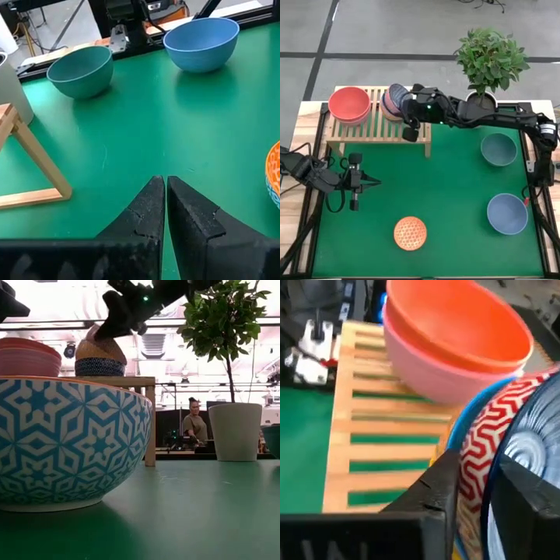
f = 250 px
(1) how should u move the fingers to reach the red zigzag bowl at (497, 428) (side, height, depth)
Reply in plain English.
Solution: To bring the fingertips to the red zigzag bowl at (497, 428), the gripper must move 0.6 cm right, 2.0 cm up and 1.0 cm back.
